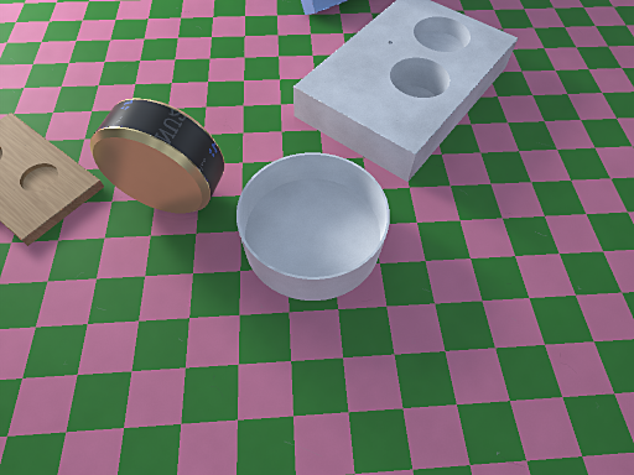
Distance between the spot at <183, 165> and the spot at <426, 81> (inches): 9.5 inches
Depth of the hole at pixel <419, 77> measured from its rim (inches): 1.2 inches
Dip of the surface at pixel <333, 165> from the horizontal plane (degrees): 88°
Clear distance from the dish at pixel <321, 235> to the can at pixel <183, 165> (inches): 0.8 inches
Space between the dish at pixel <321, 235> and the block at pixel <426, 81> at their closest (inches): 1.5 inches
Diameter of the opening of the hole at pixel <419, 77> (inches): 2.0 inches
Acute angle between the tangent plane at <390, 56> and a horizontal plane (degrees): 1°
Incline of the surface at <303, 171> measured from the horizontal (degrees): 88°
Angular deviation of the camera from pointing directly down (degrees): 31°
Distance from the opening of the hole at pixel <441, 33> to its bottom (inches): 0.6 inches
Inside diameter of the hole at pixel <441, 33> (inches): 2.0 inches
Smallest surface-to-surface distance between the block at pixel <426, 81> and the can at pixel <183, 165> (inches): 3.7 inches
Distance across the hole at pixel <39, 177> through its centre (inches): 1.1 inches
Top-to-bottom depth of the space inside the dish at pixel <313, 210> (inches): 1.1 inches
